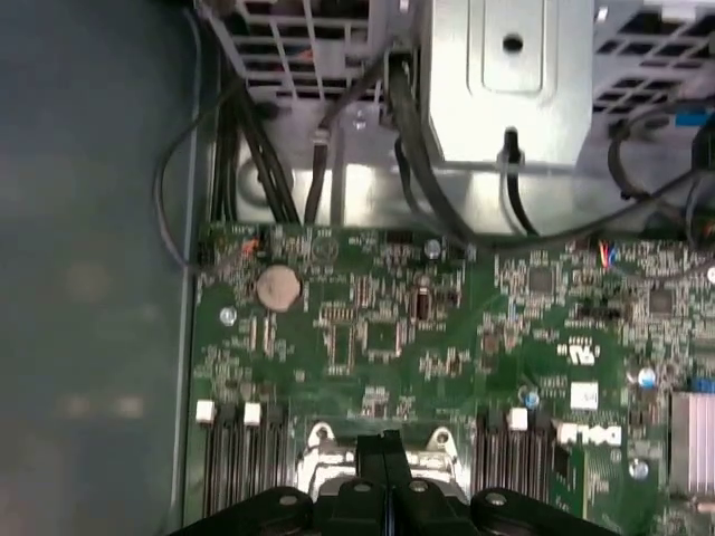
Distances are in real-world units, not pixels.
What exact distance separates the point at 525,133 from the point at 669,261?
13.4cm

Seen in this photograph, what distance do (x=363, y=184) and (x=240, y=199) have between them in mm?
63

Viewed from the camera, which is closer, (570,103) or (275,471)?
(570,103)

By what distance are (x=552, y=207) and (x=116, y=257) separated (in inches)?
7.73

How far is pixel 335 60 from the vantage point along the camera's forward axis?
7.07 inches

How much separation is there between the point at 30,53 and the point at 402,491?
133mm

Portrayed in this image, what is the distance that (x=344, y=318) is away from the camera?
0.207m

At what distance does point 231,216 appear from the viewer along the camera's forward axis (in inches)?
8.76

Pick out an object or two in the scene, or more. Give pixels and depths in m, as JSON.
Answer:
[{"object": "motherboard", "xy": [379, 335], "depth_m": 0.207}, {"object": "metal drive cage", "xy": [514, 77], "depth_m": 0.129}, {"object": "bare case panel", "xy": [89, 279], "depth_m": 0.127}]

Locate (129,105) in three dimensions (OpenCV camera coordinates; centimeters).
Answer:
(-7.5, -5.5, 14.6)

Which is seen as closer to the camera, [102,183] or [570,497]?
[102,183]

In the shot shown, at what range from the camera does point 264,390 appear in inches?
8.07

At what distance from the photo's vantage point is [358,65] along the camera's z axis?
0.595 feet

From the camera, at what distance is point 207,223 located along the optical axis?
21.0cm

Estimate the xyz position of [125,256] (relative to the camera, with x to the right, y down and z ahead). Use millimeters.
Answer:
(-77, -5, 148)

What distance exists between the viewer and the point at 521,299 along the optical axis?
0.209 meters

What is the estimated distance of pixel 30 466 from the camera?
106mm
